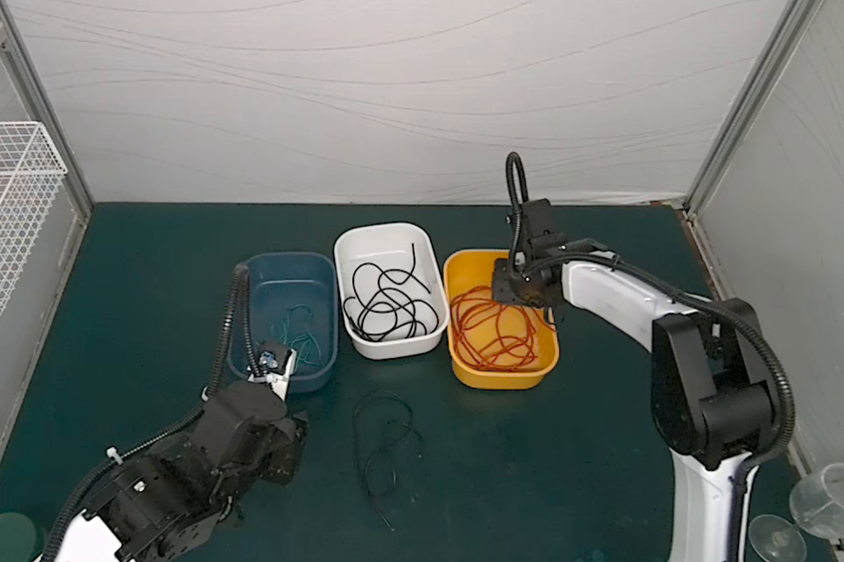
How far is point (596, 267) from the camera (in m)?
0.718
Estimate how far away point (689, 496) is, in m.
0.623
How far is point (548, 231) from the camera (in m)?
0.835
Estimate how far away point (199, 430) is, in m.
0.554
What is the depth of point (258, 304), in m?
1.083
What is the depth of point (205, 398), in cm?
55.6
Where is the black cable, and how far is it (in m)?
(365, 446), 0.939 m
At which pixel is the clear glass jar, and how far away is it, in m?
(812, 504), 0.732 m
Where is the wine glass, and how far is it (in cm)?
(775, 540), 83.5 cm
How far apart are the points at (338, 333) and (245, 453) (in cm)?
42.7
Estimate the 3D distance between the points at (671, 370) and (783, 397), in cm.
8.5
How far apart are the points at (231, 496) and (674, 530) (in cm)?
45.3
